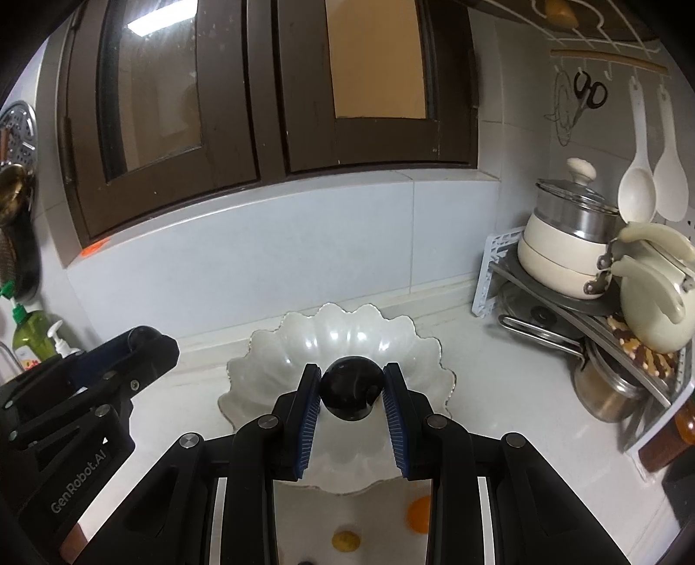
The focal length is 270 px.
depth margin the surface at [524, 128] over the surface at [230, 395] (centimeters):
5
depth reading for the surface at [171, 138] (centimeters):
28
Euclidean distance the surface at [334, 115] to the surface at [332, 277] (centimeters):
25
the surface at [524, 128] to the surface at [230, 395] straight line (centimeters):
64
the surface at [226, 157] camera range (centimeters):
32
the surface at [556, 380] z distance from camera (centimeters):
33
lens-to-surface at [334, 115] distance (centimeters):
34
